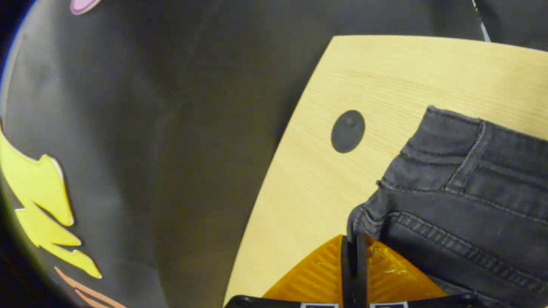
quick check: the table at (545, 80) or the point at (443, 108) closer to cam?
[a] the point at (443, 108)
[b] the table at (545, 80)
b
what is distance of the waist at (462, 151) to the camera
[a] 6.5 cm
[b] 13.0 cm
b
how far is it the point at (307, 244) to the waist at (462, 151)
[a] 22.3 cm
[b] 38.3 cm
a
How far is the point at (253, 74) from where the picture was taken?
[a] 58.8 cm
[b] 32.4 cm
b
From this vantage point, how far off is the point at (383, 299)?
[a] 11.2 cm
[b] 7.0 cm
b
